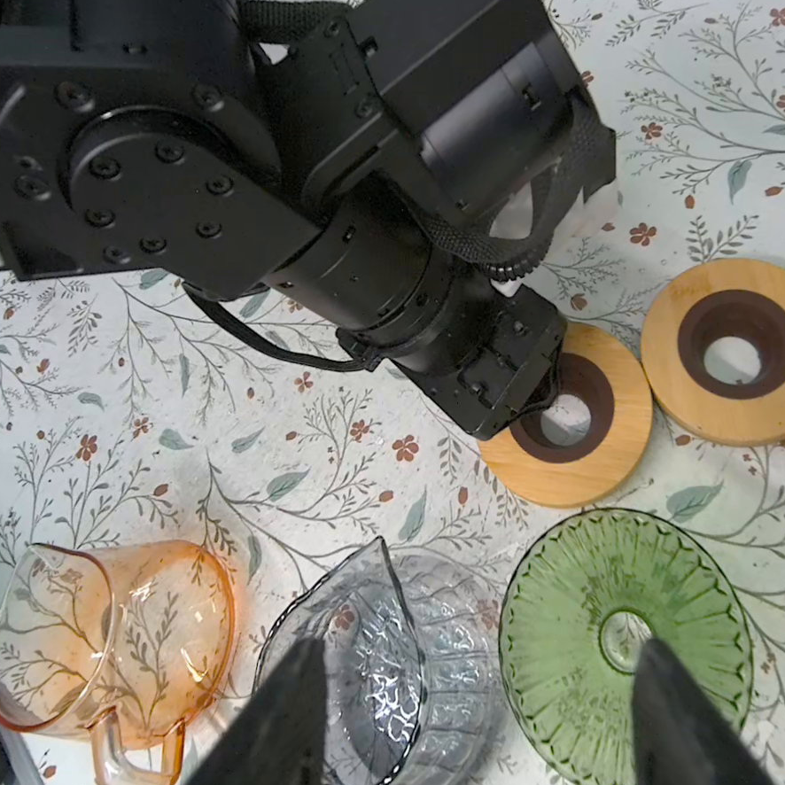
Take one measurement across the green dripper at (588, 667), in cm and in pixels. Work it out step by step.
Physical size ≈ 9.6 cm
Endpoints: (516, 719), (723, 573)
Size in pixels = √((723 − 516)² + (719 − 573)²) = 253 px
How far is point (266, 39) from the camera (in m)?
0.183
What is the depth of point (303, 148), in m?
0.169
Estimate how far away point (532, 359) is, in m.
0.262
